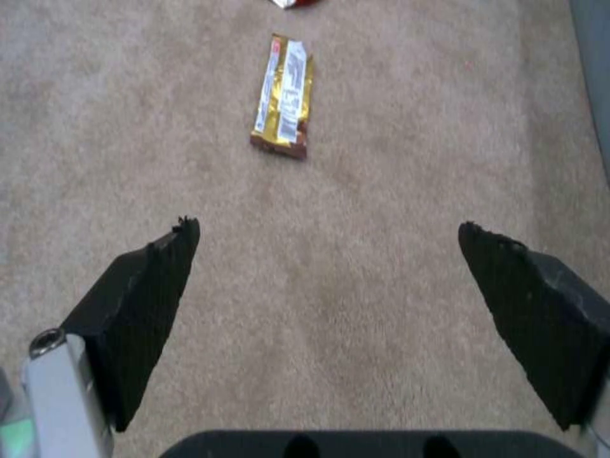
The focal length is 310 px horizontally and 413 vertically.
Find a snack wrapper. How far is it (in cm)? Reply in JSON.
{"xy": [283, 97], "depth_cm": 44.2}
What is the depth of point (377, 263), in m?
0.36
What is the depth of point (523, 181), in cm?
45.5
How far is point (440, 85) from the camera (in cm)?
52.8
